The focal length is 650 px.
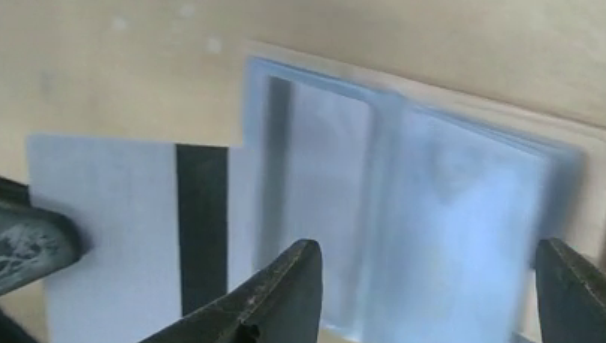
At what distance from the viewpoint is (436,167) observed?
19.9cm

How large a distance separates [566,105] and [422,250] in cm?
6.6

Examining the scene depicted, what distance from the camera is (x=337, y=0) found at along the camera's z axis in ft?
0.75

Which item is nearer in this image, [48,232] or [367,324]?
[48,232]

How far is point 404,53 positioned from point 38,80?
0.26 meters

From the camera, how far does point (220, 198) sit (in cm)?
16.9

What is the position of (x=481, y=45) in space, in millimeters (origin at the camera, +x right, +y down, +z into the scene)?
(54, -38, 191)

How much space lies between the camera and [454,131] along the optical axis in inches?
7.64

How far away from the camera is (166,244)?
0.17m

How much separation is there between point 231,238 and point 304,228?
0.08 metres

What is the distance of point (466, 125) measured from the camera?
0.632ft

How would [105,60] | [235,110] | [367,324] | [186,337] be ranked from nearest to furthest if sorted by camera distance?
1. [186,337]
2. [367,324]
3. [235,110]
4. [105,60]

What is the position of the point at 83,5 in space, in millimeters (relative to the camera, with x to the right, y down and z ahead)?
(-106, -82, 349)

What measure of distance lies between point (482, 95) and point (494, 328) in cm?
7.2

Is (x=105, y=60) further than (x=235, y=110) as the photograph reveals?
Yes

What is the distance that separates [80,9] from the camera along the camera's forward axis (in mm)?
352

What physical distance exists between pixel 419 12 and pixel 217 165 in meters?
0.09

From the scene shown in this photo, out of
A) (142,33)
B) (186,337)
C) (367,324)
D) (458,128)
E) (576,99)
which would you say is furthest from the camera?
(142,33)

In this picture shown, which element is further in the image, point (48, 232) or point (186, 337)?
point (48, 232)

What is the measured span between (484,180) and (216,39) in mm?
140

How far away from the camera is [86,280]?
183 millimetres

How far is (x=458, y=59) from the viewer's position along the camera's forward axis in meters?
0.20

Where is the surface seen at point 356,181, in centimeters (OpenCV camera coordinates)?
(1.9, 0.4, 22.6)
